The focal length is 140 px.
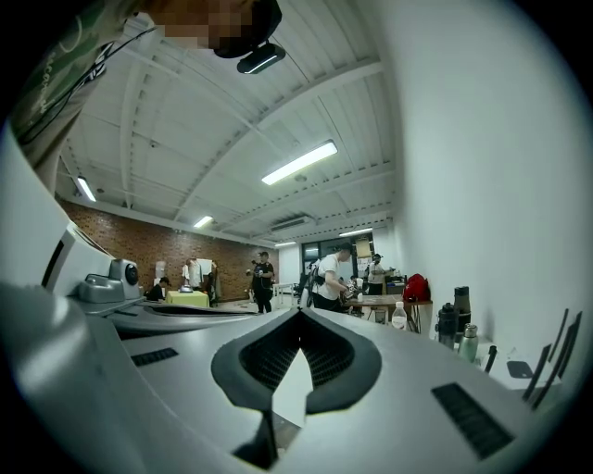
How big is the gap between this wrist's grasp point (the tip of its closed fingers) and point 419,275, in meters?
1.942

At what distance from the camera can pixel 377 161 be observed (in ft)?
7.003

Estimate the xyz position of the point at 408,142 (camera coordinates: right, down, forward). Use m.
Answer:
(1.133, -1.030, 1.058)

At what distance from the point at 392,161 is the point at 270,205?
2.965 metres

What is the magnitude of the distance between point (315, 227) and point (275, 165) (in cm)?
317.7

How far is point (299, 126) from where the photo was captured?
156.2 centimetres

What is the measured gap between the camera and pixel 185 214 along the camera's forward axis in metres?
3.799

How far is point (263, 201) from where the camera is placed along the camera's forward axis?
3.490 meters

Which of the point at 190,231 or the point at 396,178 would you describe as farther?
the point at 190,231

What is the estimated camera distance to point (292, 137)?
1734mm

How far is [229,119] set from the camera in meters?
1.345

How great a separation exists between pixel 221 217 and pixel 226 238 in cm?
111.8

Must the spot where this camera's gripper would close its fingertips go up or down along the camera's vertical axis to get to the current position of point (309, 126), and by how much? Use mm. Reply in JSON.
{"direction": "up", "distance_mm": 1581}

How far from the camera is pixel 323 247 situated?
5.445m

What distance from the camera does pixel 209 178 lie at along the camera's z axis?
2.117 meters

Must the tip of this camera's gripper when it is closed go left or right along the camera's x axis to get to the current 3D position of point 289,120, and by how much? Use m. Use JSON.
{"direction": "left", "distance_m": 0.126}

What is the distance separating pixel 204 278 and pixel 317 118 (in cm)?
500.7

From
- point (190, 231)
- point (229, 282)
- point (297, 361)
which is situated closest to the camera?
point (297, 361)

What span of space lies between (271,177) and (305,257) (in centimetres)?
390.0

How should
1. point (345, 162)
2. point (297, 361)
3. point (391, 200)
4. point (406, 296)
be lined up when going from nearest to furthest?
point (297, 361) → point (406, 296) → point (345, 162) → point (391, 200)

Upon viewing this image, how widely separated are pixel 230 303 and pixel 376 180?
5838 millimetres

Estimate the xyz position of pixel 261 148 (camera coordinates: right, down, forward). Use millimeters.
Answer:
(-590, -1424, 1894)

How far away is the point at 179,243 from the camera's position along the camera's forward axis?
3.797 m

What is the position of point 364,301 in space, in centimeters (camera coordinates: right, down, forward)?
(82.3, 77.8, 160.0)

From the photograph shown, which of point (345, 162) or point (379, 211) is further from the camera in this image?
point (379, 211)

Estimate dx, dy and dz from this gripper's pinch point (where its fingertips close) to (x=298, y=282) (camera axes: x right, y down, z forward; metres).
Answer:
(-0.032, 1.572, 5.073)
